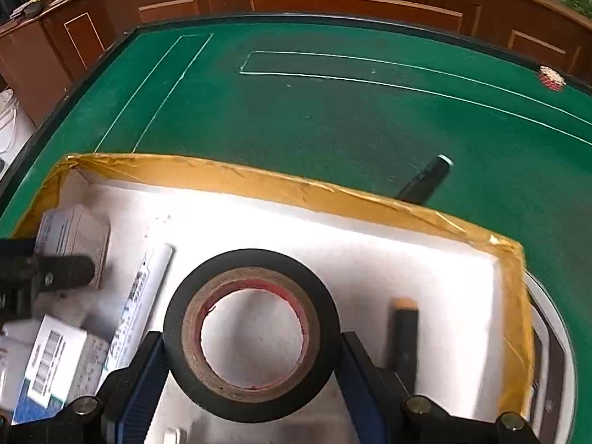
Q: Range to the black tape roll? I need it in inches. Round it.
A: Close to 5 inches.
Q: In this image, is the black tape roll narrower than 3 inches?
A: yes
